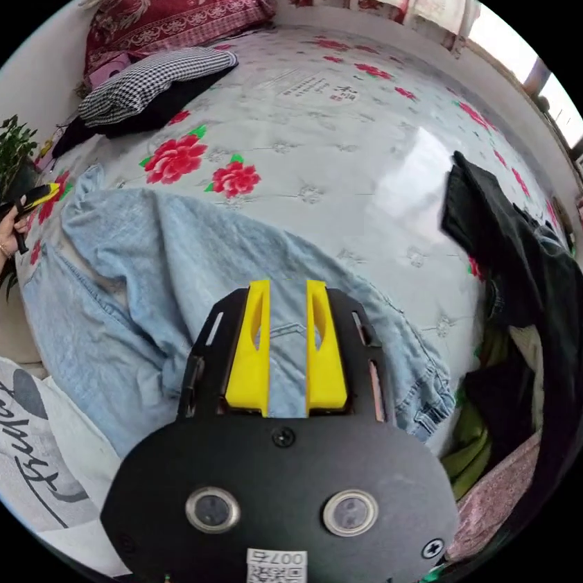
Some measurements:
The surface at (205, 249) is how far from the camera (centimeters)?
21.0 centimeters
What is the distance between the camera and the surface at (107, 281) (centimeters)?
19.2 centimeters
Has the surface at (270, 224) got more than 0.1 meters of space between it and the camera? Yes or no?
Yes
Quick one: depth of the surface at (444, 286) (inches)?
8.5 inches
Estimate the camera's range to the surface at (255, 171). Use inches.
9.1 inches
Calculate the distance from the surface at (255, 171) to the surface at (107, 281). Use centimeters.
25.8 centimeters
